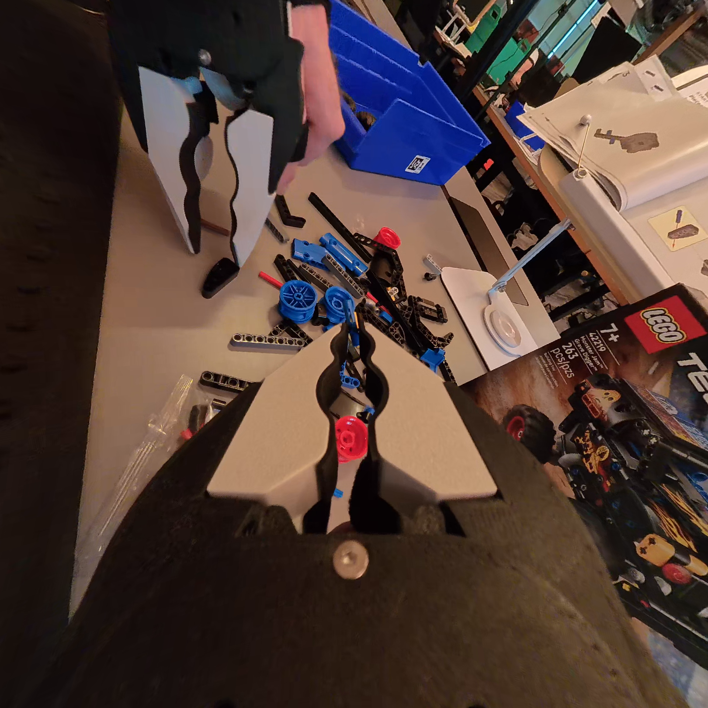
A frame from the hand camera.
**Question:** Compute the depth of the surface at (509, 226) in camera coordinates. Measure in meters. A rough figure will do.
**Answer:** 2.1

**Question:** Is the surface at (181, 493) at less than 0.03m from the camera? Yes or no?
**Answer:** no

**Question:** How far is the surface at (573, 9) from me, looking through this camera in meters? A rough figure will do.
**Answer:** 4.8

**Question:** So how far away from us is the surface at (633, 4) in this picture in meters? A rough figure will do.
**Answer:** 1.5

